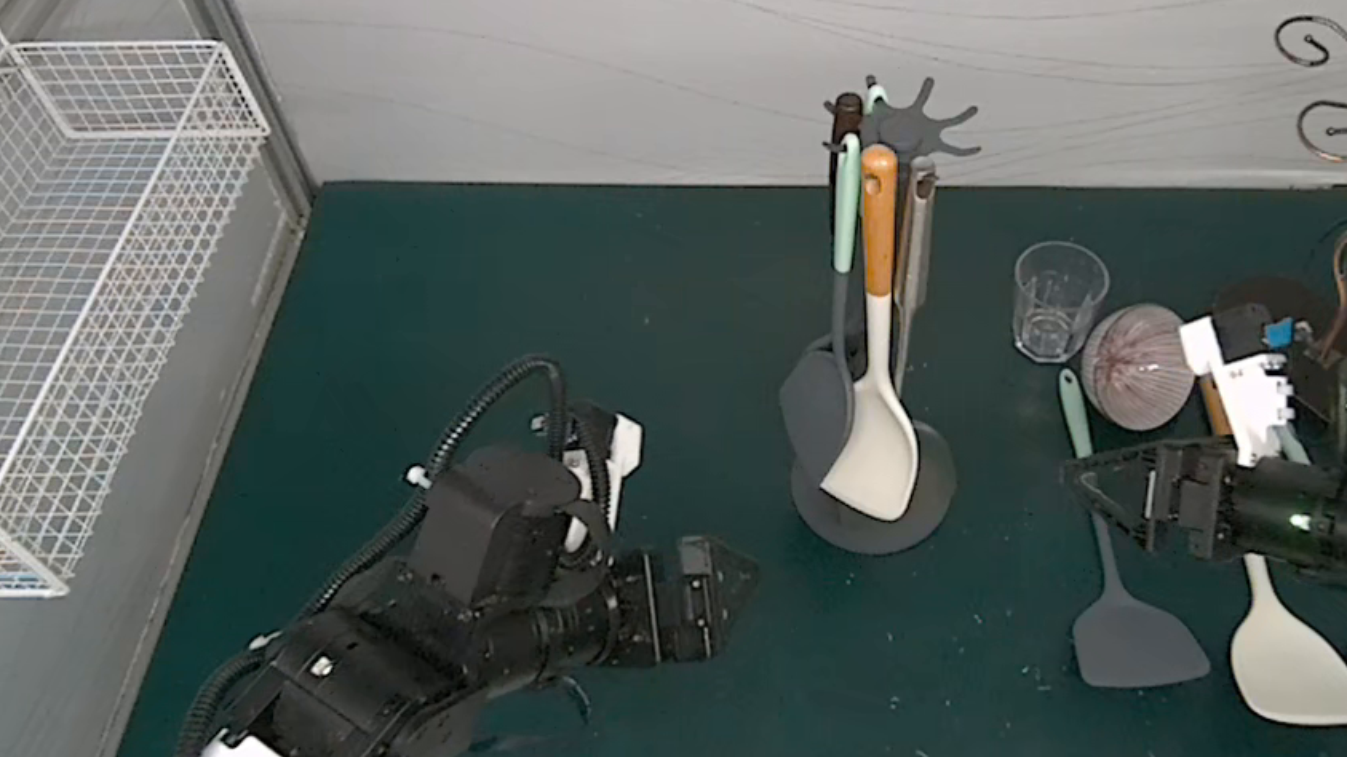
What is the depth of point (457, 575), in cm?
53.6
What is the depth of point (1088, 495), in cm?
70.0
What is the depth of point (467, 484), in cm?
54.2
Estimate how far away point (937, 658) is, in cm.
92.0
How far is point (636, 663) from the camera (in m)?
0.634
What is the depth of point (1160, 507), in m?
0.655
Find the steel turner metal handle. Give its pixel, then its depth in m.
(917, 195), 0.706 m
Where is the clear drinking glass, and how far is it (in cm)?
(1060, 281), 110.4 cm
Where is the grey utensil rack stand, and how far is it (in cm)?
(911, 130), 71.5 cm
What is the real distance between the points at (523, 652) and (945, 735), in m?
0.417
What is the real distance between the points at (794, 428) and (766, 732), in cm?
23.0
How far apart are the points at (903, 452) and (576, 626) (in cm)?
33.4
